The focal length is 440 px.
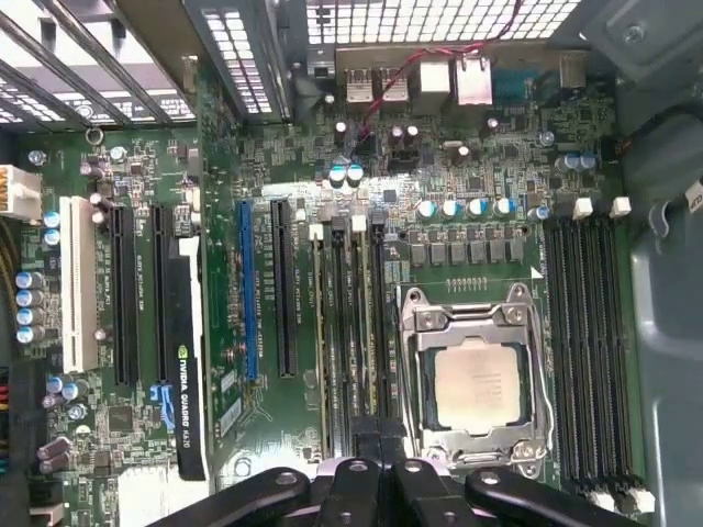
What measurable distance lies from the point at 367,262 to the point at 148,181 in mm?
122

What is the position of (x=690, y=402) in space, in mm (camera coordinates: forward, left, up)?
(202, -160, -62)

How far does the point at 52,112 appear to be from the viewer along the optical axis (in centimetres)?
20.4

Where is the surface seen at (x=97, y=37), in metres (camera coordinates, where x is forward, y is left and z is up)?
(0.151, 0.089, 0.081)

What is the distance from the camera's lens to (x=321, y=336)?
0.737 feet

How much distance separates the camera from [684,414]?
205mm

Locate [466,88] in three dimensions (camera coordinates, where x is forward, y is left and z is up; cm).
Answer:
(20.6, -5.5, 8.6)

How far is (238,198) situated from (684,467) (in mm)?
253

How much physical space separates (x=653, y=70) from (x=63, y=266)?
0.921ft

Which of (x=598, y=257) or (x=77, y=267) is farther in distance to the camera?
(x=598, y=257)

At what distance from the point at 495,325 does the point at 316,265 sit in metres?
0.097

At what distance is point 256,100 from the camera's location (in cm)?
20.4

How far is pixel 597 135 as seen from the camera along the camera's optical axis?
23.7 centimetres

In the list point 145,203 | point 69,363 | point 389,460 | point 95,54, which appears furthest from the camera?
point 145,203

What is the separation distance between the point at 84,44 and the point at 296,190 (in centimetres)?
10.8

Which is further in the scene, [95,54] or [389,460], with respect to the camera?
[95,54]

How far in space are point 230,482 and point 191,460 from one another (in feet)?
0.255

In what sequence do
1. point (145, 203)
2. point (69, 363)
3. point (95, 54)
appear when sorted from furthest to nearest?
point (145, 203) > point (69, 363) > point (95, 54)

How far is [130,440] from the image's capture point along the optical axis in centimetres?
22.0

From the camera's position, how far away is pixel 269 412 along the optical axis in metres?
0.224

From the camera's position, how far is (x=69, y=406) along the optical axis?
22.0 centimetres

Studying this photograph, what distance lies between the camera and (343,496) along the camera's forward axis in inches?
3.70
